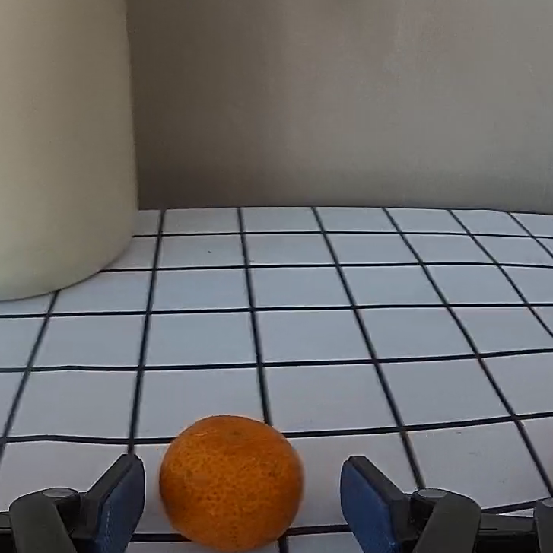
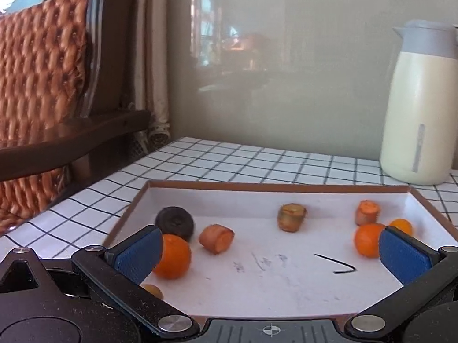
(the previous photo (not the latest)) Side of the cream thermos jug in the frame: left.
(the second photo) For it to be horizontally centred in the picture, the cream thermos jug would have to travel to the left.
